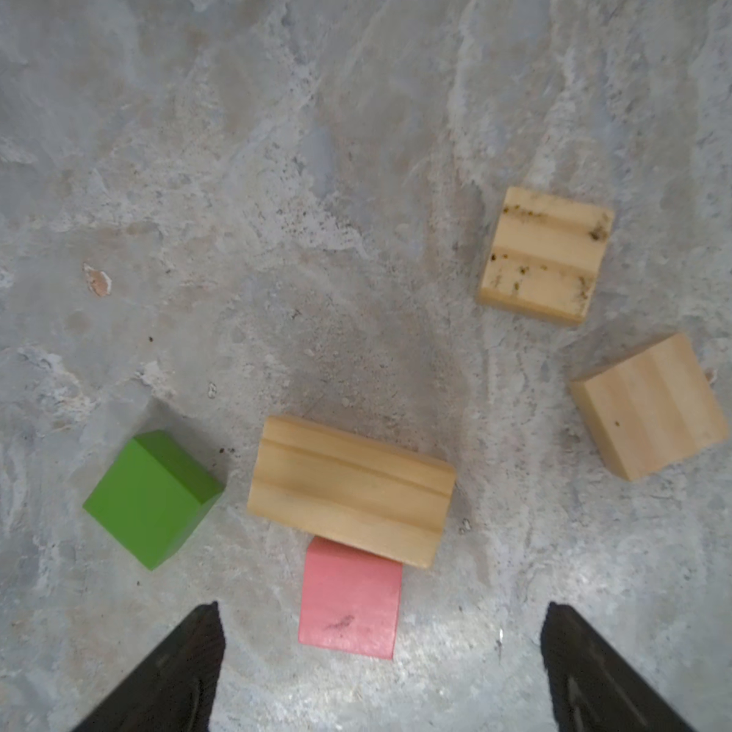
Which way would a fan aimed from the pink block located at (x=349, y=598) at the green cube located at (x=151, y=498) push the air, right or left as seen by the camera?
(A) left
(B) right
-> A
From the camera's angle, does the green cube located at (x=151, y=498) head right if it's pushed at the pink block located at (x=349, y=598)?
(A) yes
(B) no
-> A
